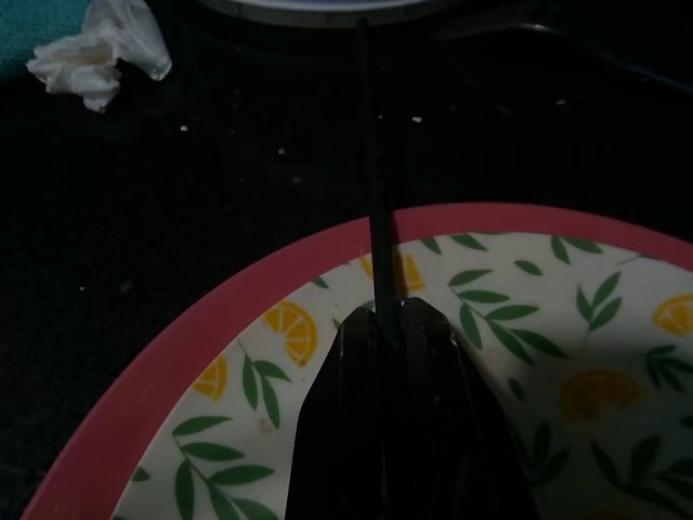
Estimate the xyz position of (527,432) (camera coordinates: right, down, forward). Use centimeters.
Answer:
(4.0, 3.9, 9.5)

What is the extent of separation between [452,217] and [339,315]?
0.150 ft

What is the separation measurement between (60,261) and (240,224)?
0.06 meters

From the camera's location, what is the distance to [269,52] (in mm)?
214

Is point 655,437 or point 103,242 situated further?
point 103,242

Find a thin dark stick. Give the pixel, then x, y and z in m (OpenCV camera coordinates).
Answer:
(379, 233), at (0.009, -0.006, 0.127)

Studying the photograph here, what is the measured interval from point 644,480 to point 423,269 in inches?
2.66

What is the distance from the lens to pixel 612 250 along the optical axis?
4.76 inches

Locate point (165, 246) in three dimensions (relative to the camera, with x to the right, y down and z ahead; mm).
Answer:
(-64, -3, 153)

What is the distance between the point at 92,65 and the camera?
194mm

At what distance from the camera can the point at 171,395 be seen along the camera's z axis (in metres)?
0.11

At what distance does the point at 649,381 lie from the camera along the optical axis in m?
0.10

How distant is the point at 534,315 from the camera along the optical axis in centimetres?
11.2

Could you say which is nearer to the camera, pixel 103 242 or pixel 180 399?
pixel 180 399

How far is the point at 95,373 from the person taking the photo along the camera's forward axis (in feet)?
0.42

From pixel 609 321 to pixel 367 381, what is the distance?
0.236 ft

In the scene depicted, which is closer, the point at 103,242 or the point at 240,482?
the point at 240,482

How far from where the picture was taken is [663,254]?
0.394 ft
